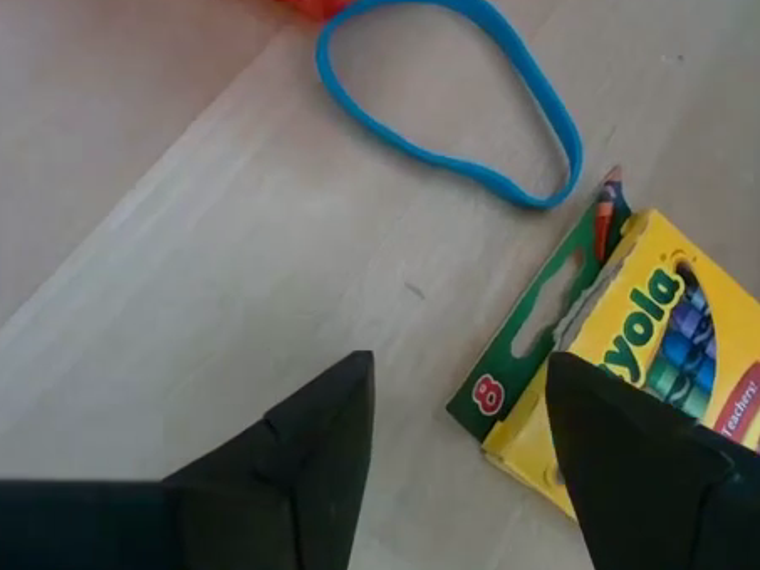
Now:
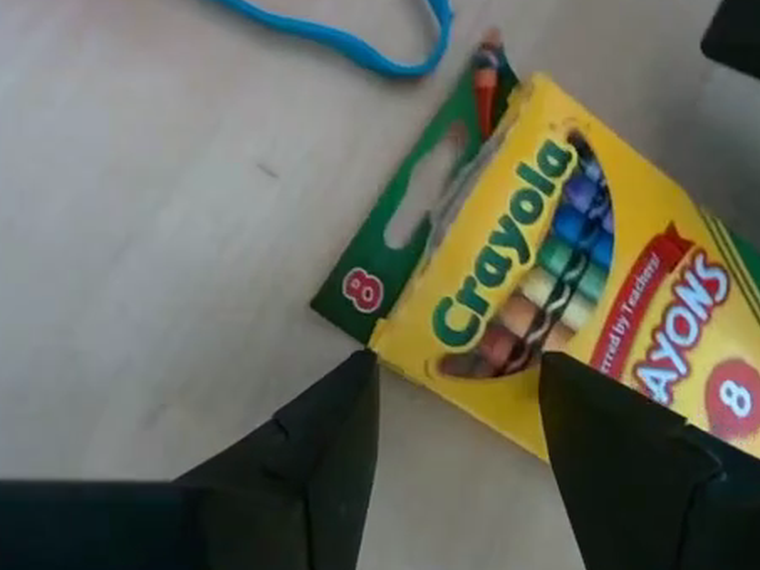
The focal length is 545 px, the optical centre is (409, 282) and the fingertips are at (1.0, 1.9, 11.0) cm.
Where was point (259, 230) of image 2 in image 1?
[406, 341]
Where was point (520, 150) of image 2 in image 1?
[634, 276]
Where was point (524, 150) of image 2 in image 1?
[637, 277]
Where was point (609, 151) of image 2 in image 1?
[713, 283]
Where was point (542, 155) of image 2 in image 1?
[653, 282]
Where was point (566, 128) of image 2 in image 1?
[675, 259]
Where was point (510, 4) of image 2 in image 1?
[635, 145]
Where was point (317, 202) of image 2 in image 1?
[456, 317]
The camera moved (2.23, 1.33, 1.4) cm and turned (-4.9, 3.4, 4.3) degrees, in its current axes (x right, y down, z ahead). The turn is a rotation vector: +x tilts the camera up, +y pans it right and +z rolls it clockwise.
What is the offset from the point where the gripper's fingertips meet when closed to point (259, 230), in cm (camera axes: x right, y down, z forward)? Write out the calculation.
Same point in image 1: (406, 341)
Lens distortion: small
Corrected for the turn = (406, 341) rotated by (4.9, -3.4, -4.3) degrees = (376, 296)
Parallax in x = 376 − 259 = 117 px
Pixels from centre = 376 − 409 = -33 px
Depth = (focal length × move right − pixels from centre × move ahead) / parallax = (545 × 2.23 − (-33) × 1.4) / 117 = (1215.35 − (-46.2)) / 117 = 1261.55 / 117 = 10.8 cm
Right of the camera = (x − centre x) × depth / focal length = (259 − 409) × 10.8 / 545 = -3.0 cm
Down from the camera = (y − centre y) × depth / focal length = (230 − 282) × 10.8 / 545 = -1.0 cm
Offset = (right, down, depth) − fingertips = (-3.0, -1.0, 10.8) − (1.0, 1.9, 11.0) = (-4.0, -2.9, -0.2) cm
Between the fingers? no
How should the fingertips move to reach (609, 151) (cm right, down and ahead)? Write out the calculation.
Same point in image 1: (713, 283)
Lens distortion: small
Corrected for the turn = (713, 283) rotated by (4.9, -3.4, -4.3) degrees = (671, 216)
Parallax in y = 216 − 151 = 65 px
Pixels from centre = 216 − 282 = -66 px
Depth = (focal length × move down − pixels from centre × move ahead) / parallax = (545 × 1.33 − (-66) × 1.4) / 65 = (724.85 − (-92.4)) / 65 = 817.25 / 65 = 12.6 cm
Right of the camera = (x − centre x) × depth / focal length = (609 − 409) × 12.6 / 545 = 4.6 cm
Down from the camera = (y − centre y) × depth / focal length = (151 − 282) × 12.6 / 545 = -3.0 cm
Offset = (right, down, depth) − fingertips = (4.6, -3.0, 12.6) − (1.0, 1.9, 11.0) = (3.6, -4.9, 1.6) cm
Between the fingers? no
